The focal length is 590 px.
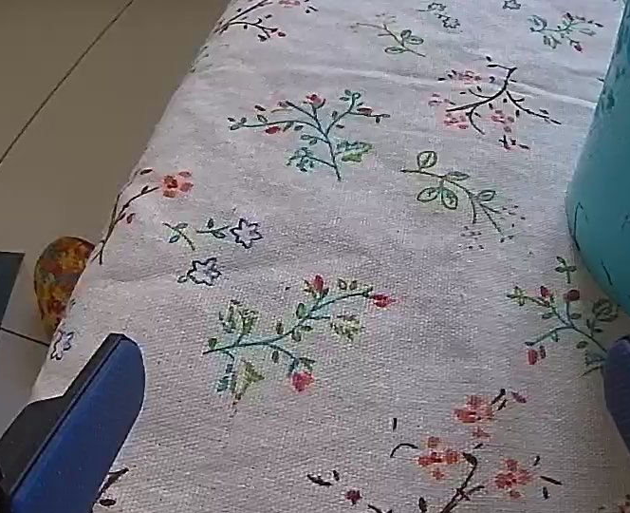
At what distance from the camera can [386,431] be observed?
0.471ft

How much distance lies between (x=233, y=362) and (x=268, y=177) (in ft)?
0.22

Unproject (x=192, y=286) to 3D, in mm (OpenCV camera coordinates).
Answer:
(-35, 9, 165)

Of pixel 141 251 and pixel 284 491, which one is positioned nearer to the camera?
pixel 284 491

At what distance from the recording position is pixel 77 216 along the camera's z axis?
0.74m

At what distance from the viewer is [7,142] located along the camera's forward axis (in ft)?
2.66

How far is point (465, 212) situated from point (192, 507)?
0.406 feet

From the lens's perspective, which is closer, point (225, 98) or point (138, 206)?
point (138, 206)

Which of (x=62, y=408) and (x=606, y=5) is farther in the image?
(x=606, y=5)

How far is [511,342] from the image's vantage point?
0.528ft

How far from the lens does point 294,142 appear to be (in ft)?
0.67

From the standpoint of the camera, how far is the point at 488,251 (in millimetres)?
180

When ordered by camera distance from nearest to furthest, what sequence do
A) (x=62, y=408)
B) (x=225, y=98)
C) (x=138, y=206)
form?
(x=62, y=408) → (x=138, y=206) → (x=225, y=98)

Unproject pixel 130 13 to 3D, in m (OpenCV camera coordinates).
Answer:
(-0.370, -0.458, 1.027)

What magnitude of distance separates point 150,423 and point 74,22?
1089mm

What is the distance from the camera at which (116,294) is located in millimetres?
161

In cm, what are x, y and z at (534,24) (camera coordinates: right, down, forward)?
(11.2, -11.7, 26.5)

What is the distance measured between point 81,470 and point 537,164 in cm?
18.4

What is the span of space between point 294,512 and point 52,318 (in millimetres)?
539

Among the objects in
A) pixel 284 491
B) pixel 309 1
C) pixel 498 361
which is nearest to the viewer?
pixel 284 491

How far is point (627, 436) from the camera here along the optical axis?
0.317 ft

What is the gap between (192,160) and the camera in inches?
7.63

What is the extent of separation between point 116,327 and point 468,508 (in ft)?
0.34
